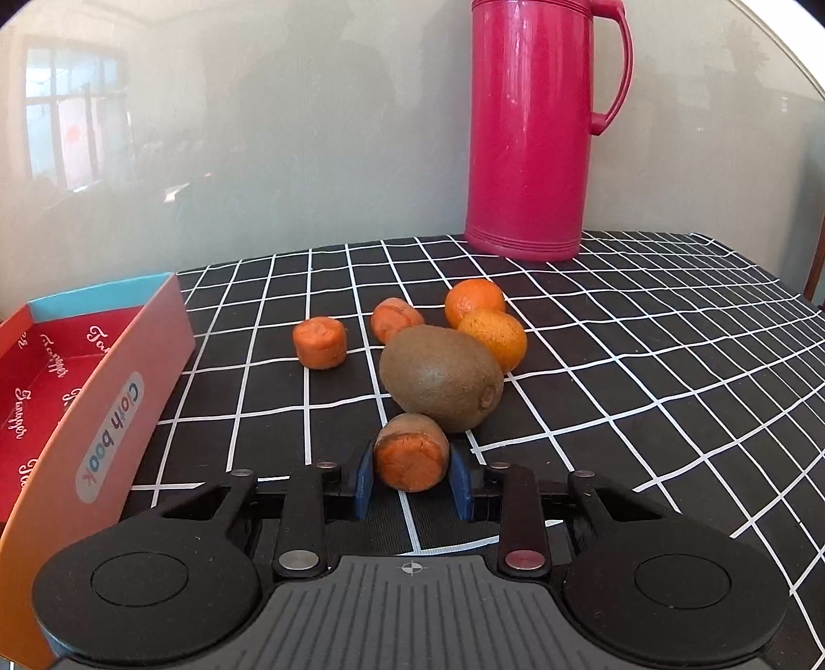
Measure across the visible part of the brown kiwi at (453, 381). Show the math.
Real size: about 5.7 cm
Edges: (385, 347), (497, 404)
Size in the image = sqrt((497 - 385)^2 + (404 - 347)^2) = 126 px
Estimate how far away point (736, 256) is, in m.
0.435
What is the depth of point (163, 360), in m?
0.193
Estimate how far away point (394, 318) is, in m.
0.228
